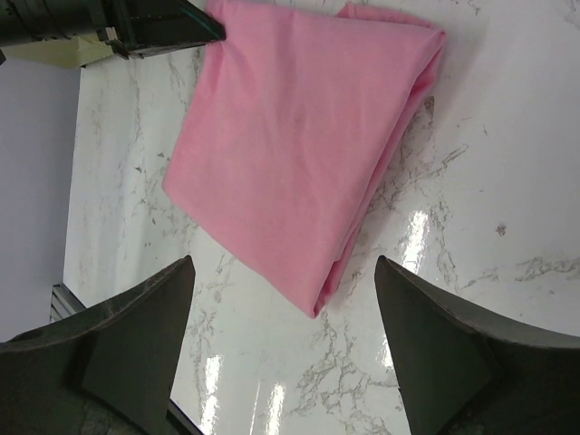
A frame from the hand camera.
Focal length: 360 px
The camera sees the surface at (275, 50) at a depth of 29.2 cm.
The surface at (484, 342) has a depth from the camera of 6.8 cm.
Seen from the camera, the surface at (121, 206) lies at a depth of 55.8 cm.
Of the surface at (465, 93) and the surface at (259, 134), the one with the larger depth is the surface at (259, 134).
